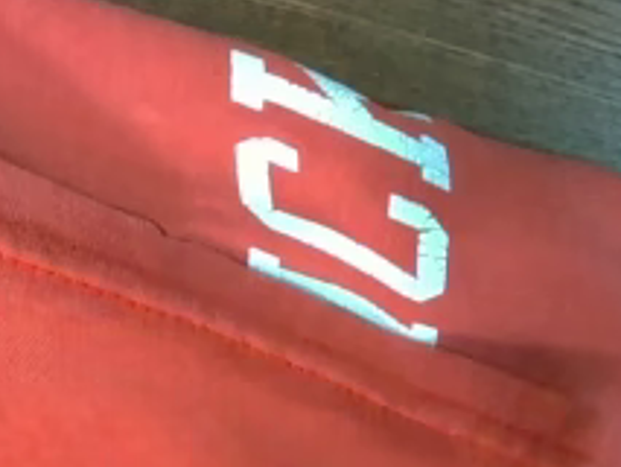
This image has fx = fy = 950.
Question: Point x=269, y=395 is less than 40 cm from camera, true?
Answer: yes

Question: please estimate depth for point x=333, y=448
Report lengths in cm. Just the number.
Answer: 17.6

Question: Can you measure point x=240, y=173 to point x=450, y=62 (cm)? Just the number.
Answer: 4.8

